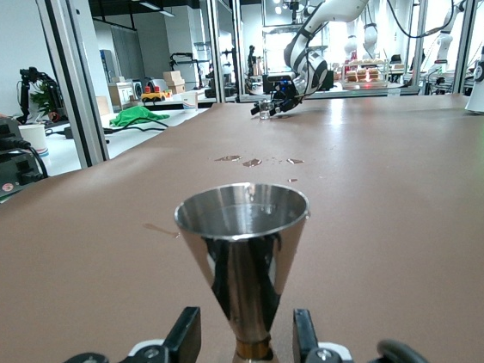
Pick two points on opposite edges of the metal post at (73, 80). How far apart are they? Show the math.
Actual span ≈ 5.0 cm
Opposite edges: (59, 84), (89, 76)
Span in the image = √((89 - 59)² + (84 - 76)²) = 31 px
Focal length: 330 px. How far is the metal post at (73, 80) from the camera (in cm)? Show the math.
Depth = focal length × actual span / span in the image = 330 × 5.0 / 31 = 53.2 cm
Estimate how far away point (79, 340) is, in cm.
22.6
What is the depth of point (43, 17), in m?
0.535
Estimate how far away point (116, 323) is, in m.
0.239
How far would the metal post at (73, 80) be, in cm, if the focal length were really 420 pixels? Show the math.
Depth = focal length × actual span / span in the image = 420 × 5.0 / 31 = 67.7 cm
